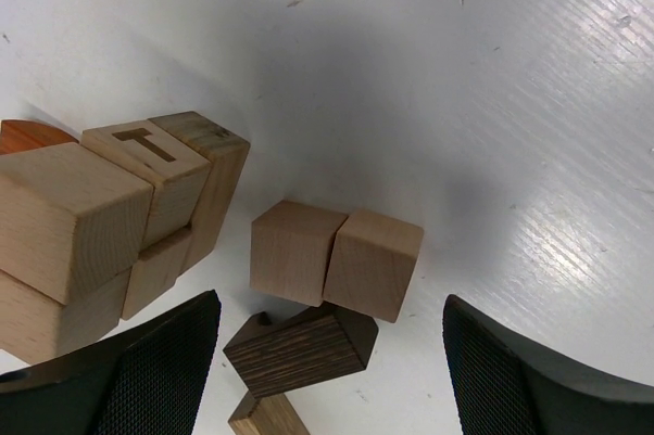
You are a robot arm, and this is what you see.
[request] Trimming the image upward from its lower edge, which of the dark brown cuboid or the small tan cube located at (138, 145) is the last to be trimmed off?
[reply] The small tan cube.
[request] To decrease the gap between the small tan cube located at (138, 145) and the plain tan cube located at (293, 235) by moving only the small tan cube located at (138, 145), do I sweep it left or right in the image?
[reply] Right.
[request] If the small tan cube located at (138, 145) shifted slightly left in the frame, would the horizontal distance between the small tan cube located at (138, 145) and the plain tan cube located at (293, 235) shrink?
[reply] No.
